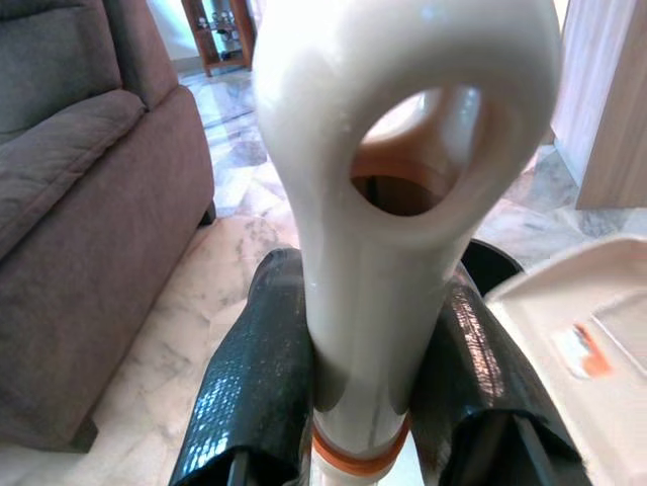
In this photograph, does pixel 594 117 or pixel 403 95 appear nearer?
pixel 403 95

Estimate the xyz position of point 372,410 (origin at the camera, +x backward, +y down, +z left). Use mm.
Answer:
(-75, 31, -8)

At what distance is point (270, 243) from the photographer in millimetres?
1334

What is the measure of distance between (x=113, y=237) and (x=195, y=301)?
13.60 inches

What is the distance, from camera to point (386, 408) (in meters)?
0.075

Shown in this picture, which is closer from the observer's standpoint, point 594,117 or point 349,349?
point 349,349

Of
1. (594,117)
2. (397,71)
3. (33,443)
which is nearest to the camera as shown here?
(397,71)

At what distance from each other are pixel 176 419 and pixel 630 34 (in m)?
1.308

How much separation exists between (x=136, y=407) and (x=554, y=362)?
912 millimetres

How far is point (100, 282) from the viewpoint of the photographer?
34.79 inches

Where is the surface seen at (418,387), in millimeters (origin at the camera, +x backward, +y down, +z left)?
(-69, 24, -15)

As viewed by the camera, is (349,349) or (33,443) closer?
(349,349)

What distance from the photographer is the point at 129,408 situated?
96.7 cm

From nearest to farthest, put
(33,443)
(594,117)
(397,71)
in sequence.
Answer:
(397,71)
(33,443)
(594,117)

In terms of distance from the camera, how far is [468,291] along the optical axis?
7.4cm

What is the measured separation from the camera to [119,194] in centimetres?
92.8

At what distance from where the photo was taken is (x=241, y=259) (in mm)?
1298

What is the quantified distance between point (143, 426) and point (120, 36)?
92.4 cm

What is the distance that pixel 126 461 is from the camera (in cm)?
88.0

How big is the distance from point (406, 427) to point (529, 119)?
6.0 centimetres

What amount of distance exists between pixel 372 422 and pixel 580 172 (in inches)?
51.62

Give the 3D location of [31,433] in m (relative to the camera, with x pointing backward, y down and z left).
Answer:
(-0.805, 0.374, 0.578)

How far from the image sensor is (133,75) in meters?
1.031
